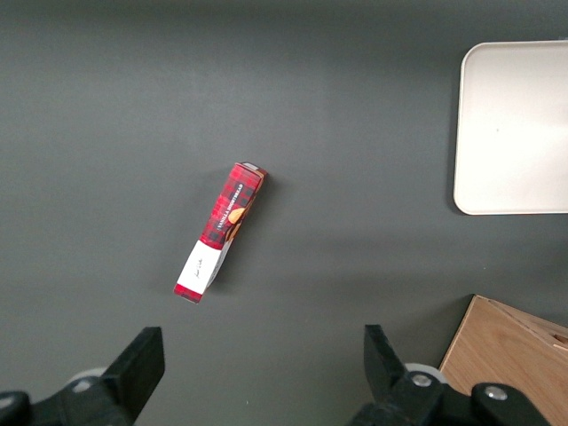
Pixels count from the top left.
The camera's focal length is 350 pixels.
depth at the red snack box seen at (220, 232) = 18.8 in
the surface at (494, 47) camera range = 20.7 in
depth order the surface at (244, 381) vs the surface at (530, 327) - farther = The surface at (244, 381)
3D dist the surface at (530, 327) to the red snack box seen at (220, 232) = 17.2 in
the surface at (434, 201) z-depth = 22.2 in
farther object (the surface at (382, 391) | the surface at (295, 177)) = The surface at (295, 177)
